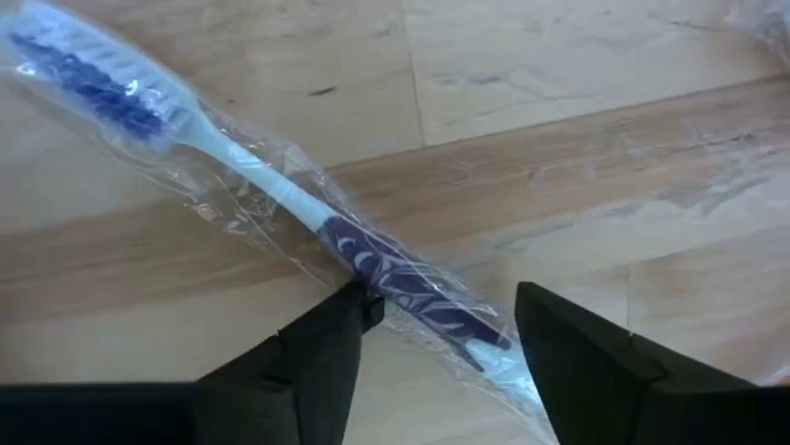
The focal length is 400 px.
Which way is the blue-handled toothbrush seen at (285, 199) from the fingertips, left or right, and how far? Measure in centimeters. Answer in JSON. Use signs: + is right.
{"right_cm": -3.3}

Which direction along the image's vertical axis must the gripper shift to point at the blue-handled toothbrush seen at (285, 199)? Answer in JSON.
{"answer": "up"}

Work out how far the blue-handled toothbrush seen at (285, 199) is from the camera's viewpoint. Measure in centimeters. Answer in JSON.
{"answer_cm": 8.0}

